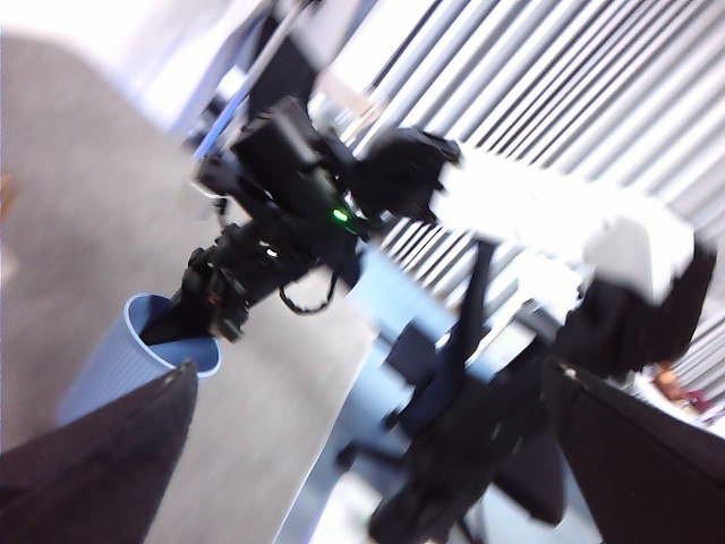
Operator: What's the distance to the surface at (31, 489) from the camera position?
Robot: about 7.5 centimetres
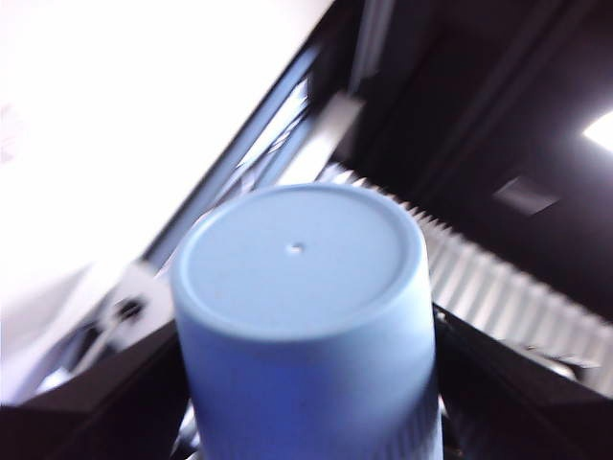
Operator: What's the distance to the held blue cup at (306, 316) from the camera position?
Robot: about 8.1 centimetres
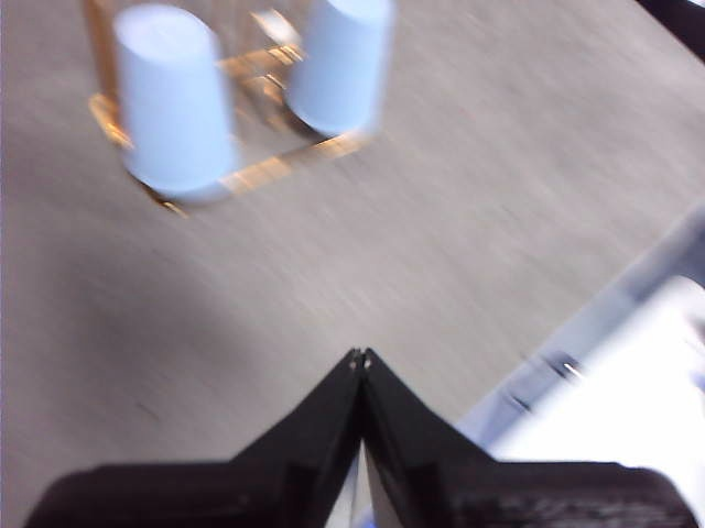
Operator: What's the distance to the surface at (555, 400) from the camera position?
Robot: about 43.0 centimetres
